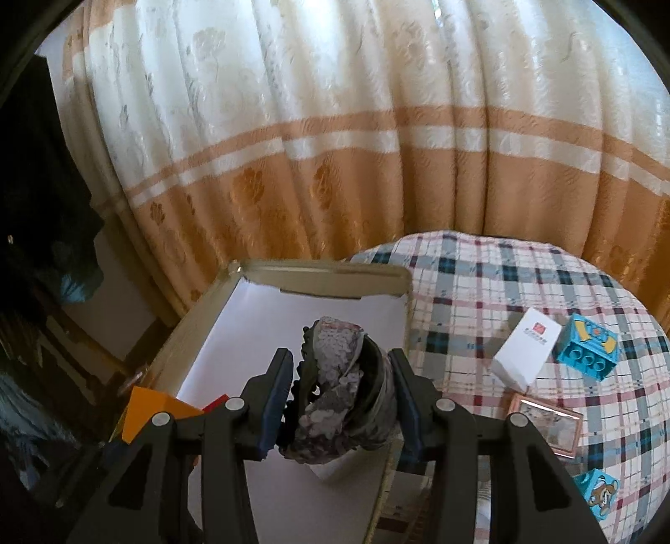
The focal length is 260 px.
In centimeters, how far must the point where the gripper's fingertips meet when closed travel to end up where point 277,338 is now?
12.5

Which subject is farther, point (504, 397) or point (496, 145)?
point (496, 145)

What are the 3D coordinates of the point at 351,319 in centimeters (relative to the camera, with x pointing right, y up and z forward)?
(1.3, -3.0, 24.4)

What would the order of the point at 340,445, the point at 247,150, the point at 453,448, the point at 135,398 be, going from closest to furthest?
the point at 453,448 → the point at 340,445 → the point at 135,398 → the point at 247,150

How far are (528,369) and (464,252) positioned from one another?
0.180m

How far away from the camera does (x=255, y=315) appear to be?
261 millimetres

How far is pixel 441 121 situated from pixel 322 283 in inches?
10.95

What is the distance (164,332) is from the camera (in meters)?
1.114

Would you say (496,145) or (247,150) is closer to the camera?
(496,145)

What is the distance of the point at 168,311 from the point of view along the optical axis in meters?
1.053

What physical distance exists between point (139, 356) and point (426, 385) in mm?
1450

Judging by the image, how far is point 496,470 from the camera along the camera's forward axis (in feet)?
0.176

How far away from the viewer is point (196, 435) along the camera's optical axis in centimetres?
6.1

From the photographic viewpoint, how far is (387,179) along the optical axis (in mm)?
367

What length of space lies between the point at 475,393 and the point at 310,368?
0.154 m

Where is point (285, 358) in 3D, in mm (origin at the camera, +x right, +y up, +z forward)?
(-22, -29, 101)

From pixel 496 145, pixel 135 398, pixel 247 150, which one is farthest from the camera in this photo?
pixel 247 150

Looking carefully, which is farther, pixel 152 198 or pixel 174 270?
pixel 174 270

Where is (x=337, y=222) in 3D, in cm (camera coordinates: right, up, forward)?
(-0.1, 12.4, 47.7)

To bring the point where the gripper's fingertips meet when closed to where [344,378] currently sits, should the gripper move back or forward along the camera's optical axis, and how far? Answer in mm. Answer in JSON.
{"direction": "back", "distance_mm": 38}

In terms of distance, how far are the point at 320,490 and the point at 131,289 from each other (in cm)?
132.3

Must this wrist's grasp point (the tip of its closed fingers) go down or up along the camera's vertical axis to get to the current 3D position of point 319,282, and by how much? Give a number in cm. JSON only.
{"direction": "up", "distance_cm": 4.2}

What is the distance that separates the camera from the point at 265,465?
14.8cm

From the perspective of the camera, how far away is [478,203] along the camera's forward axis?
33.4cm

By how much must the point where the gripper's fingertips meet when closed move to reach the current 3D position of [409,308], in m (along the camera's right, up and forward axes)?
(0.052, 0.021, 0.057)

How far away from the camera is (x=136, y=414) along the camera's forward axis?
0.105 metres

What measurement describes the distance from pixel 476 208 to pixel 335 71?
0.332m
